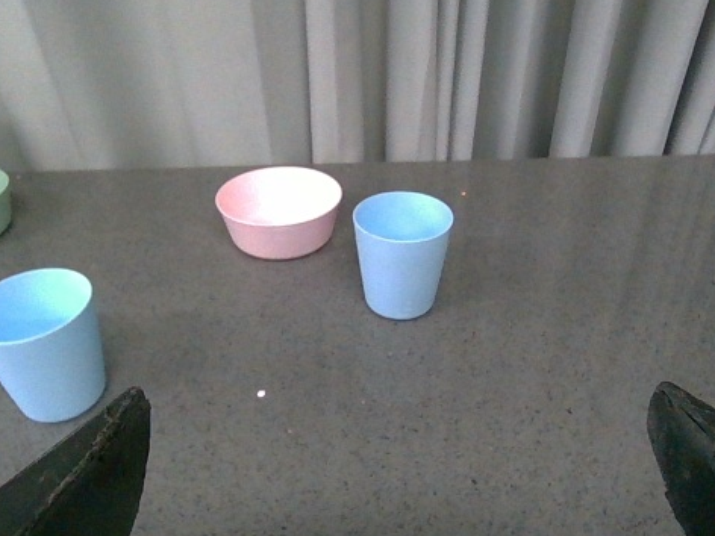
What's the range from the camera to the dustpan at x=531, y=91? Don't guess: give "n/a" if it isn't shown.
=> n/a
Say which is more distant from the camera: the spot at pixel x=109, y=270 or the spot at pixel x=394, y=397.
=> the spot at pixel x=109, y=270
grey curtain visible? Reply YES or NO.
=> YES
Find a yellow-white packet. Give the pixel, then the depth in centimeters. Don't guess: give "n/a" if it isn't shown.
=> n/a
